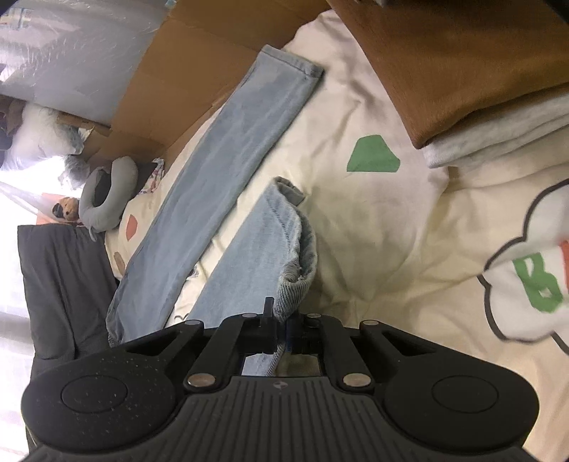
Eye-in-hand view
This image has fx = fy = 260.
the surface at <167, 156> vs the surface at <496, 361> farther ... the surface at <167, 156>
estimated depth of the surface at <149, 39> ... 15 in
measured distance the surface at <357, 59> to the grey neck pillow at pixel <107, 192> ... 33 in
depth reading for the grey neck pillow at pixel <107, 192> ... 29 in
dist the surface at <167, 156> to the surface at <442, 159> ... 32 in
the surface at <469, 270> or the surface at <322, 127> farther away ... the surface at <322, 127>
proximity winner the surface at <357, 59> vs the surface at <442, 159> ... the surface at <442, 159>
